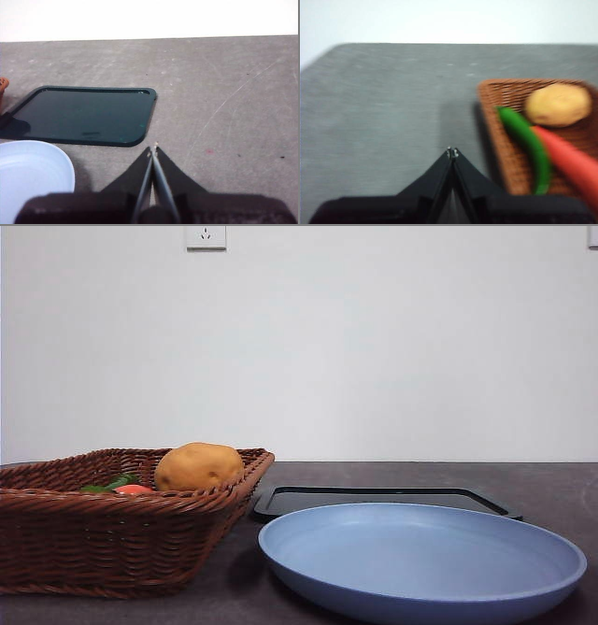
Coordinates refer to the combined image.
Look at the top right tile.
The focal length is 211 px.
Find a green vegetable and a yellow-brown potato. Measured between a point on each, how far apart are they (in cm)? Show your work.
Green vegetable: pixel (527, 144), depth ≈ 26.6 cm
Yellow-brown potato: pixel (558, 105), depth ≈ 29.5 cm
Gap across the image ≈ 7.3 cm
Depth gap = 29.5 - 26.6 = 2.9 cm
Distance = √(gap across the image² + depth gap²) = √(7.3² + 2.9²) = 7.9 cm
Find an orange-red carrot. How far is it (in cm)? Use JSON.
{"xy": [571, 158], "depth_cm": 24.3}
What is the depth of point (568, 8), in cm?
71.1
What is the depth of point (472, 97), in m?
0.424
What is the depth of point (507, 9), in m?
0.692
